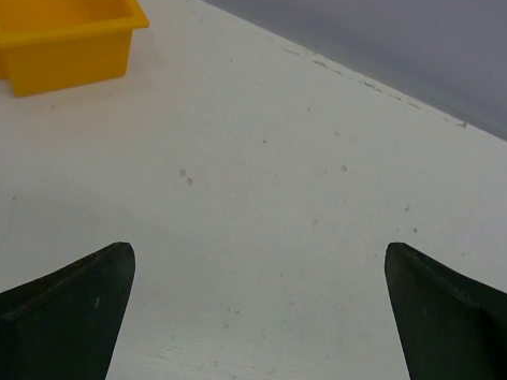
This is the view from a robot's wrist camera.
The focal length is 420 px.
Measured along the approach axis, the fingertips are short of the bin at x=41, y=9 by 13.5 in.
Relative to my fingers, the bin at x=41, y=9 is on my left.
